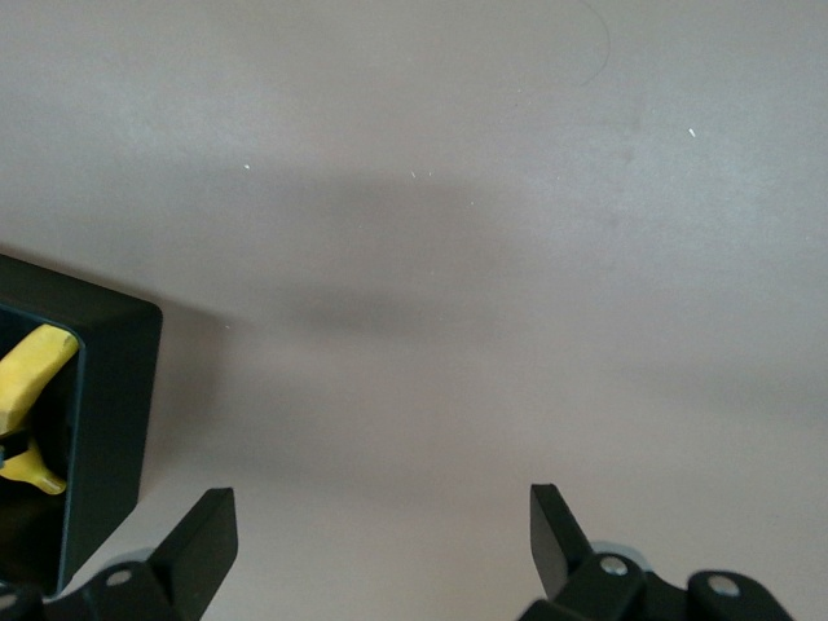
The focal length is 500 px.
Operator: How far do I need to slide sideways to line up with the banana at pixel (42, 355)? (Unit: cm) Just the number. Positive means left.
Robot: 30.9
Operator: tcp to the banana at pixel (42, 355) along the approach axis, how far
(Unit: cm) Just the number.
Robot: 26.6
